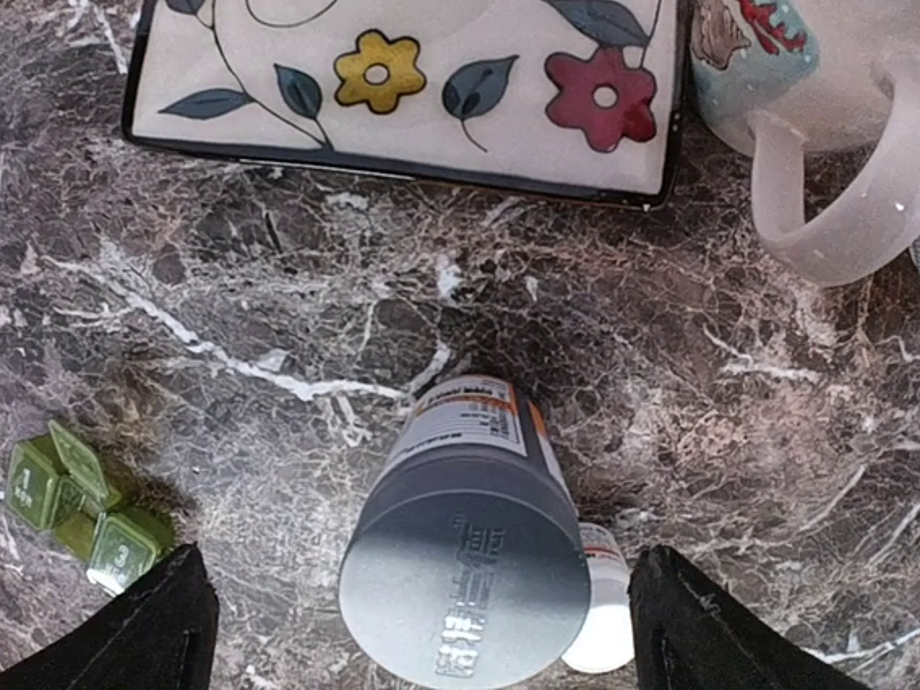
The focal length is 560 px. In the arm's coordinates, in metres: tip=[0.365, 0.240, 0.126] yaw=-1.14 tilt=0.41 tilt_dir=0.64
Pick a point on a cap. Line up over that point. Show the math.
Cap: at (463, 585)
Spot straight below the gripper: (428, 570)
Gap right in the image ≈ 0.006 m
Gap up in the image ≈ -0.003 m
Image right, in the arm's axes = (cos(yaw), sin(yaw)) = (cos(-1.14), sin(-1.14)) = (0.418, -0.909)
Image up, in the arm's axes = (-sin(yaw), cos(yaw)) = (0.909, 0.418)
Move = gap right · image right + gap up · image up = 0.006 · (0.418, -0.909) + (-0.003) · (0.909, 0.418) = (0.000, -0.007) m
New position = tip + move = (0.365, 0.240) + (0.000, -0.007) = (0.365, 0.233) m
Distance to move = √(0.000² + (-0.007)²) = 0.007 m
Already lined up (within 0.02 m)? 0.007 < 0.02, so yes
